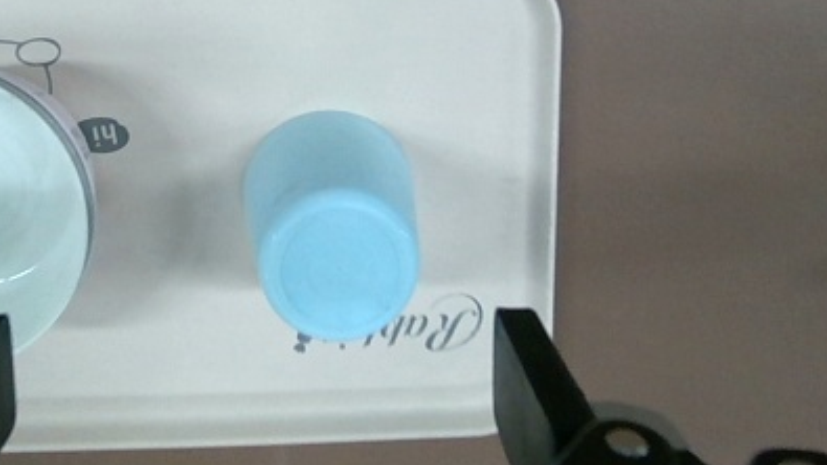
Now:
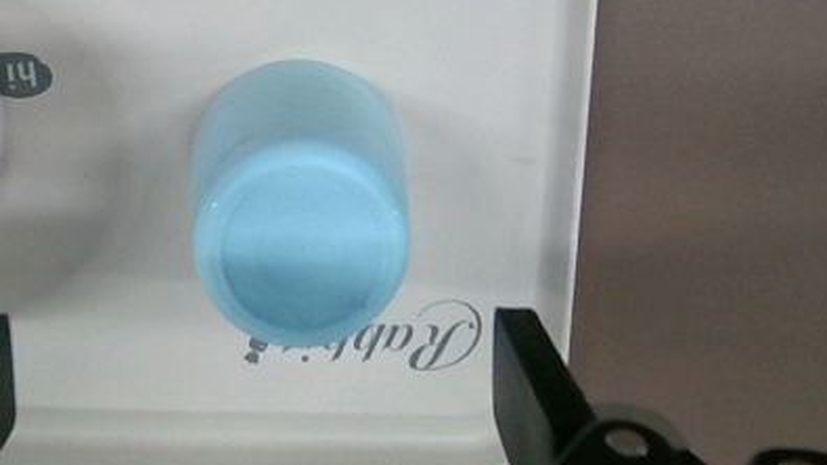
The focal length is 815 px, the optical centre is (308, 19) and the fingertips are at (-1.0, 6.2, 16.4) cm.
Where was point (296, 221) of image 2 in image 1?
[334, 248]
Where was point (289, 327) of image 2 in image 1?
[332, 327]
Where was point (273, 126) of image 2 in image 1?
[311, 176]
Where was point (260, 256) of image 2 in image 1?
[309, 275]
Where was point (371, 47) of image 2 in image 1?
[382, 97]
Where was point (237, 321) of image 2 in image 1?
[293, 323]
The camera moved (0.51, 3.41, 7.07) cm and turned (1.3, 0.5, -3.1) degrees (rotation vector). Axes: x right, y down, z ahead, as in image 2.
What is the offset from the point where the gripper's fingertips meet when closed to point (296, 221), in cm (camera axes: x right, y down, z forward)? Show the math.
Same point in image 1: (334, 248)
Lens distortion: small
With the camera's turn undone = (334, 248) rotated by (-1.3, -0.5, 3.1) degrees = (314, 269)
Shift in y = 269 − 221 = 48 px
Pixels from centre = 269 − 19 = 250 px
Depth = (focal length × move down − pixels from centre × move ahead) / shift = (815 × 3.41 − 250 × 7.07) / 48 = (2779.15 − 1767.5) / 48 = 1011.65 / 48 = 21.1 cm
Right of the camera = (x − centre x) × depth / focal length = (296 − 308) × 21.1 / 815 = -0.3 cm
Down from the camera = (y − centre y) × depth / focal length = (221 − 19) × 21.1 / 815 = 5.2 cm
Offset = (right, down, depth) − fingertips = (-0.3, 5.2, 21.1) − (-1.0, 6.2, 16.4) = (0.7, -1.0, 4.7) cm
Is that point where the fingertips would close? no
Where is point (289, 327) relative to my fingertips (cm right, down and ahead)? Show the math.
Same point in image 1: (332, 327)
Lens distortion: small
With the camera's turn undone = (332, 327) rotated by (-1.3, -0.5, 3.1) degrees = (308, 349)
Shift in y = 349 − 327 = 22 px
Pixels from centre = 349 − 19 = 330 px
Depth = (focal length × move down − pixels from centre × move ahead) / shift = (815 × 3.41 − 330 × 7.07) / 22 = (2779.15 − 2333.1) / 22 = 446.05 / 22 = 20.3 cm
Right of the camera = (x − centre x) × depth / focal length = (289 − 308) × 20.3 / 815 = -0.5 cm
Down from the camera = (y − centre y) × depth / focal length = (327 − 19) × 20.3 / 815 = 7.7 cm
Offset = (right, down, depth) − fingertips = (-0.5, 7.7, 20.3) − (-1.0, 6.2, 16.4) = (0.5, 1.5, 3.9) cm
Is that point where the fingertips would close? no
